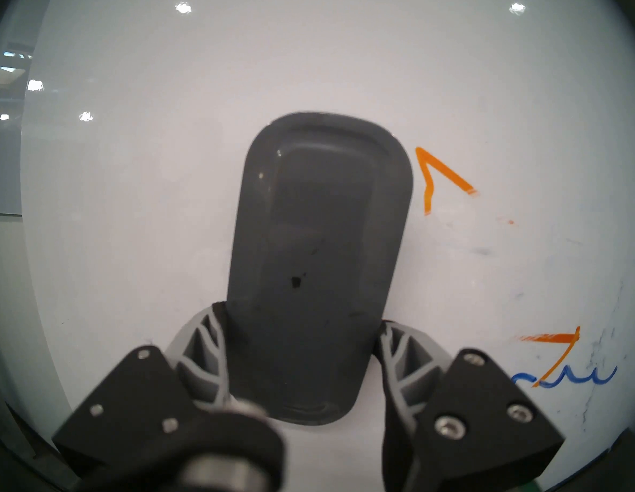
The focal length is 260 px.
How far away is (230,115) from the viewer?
0.11 metres

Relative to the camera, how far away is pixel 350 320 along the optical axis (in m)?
0.10

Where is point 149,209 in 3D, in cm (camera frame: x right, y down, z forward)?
(-8.3, -1.8, 12.0)

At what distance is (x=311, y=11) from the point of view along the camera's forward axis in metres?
0.09

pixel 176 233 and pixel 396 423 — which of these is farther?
pixel 176 233

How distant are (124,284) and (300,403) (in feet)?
0.37

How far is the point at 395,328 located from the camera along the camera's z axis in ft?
0.33

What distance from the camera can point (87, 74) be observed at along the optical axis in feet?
0.36

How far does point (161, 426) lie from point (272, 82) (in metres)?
0.12

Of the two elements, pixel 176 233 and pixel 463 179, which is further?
pixel 176 233

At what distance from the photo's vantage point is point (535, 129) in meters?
0.09

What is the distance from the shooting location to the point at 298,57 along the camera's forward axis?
9.7cm

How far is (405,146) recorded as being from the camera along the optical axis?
0.327ft

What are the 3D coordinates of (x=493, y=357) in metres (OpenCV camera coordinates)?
(0.082, 0.052, 0.113)

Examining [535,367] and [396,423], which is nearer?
[396,423]

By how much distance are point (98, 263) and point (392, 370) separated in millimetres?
160

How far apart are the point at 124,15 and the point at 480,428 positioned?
8.59 inches

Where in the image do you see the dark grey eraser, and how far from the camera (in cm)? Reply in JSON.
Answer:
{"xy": [319, 265], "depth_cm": 9.7}
